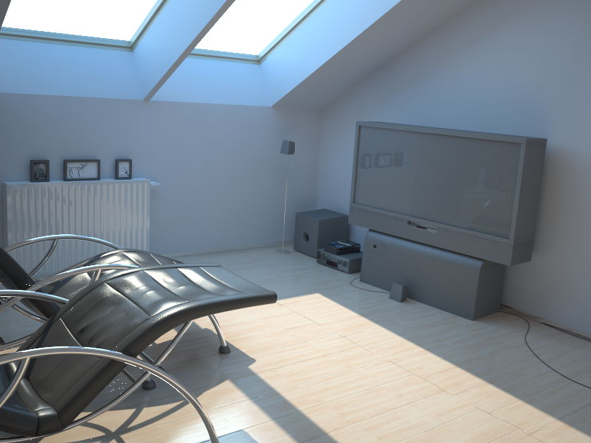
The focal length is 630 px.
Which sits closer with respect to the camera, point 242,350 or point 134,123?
point 242,350

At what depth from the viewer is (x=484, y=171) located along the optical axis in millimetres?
4709

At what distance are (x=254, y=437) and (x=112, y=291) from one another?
983 mm

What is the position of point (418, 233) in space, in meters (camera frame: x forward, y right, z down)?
(5.22, 1.03, 0.10)

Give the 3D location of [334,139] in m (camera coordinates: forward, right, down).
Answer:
(6.77, 0.43, -0.89)

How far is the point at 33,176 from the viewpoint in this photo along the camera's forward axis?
5.21 meters

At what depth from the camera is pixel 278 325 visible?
14.9ft

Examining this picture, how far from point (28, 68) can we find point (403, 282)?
3.58m

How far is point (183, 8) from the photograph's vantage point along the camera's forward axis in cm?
493

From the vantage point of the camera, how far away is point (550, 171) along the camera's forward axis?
4.72 metres

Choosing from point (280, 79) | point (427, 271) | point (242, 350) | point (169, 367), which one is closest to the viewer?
point (169, 367)

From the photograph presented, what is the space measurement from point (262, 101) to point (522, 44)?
2672 mm

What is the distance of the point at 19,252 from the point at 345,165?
10.7 feet

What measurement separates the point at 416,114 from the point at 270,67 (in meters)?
1.65

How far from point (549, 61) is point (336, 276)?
261 cm

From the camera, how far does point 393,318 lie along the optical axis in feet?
15.8

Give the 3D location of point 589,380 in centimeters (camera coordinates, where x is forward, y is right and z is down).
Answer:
(388, 185, 100)

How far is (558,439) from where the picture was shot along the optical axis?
3173 millimetres

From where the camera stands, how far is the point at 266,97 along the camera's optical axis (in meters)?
6.50

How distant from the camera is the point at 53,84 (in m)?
5.25

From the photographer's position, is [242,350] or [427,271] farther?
[427,271]

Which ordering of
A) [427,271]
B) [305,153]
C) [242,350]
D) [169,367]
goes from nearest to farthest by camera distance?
1. [169,367]
2. [242,350]
3. [427,271]
4. [305,153]
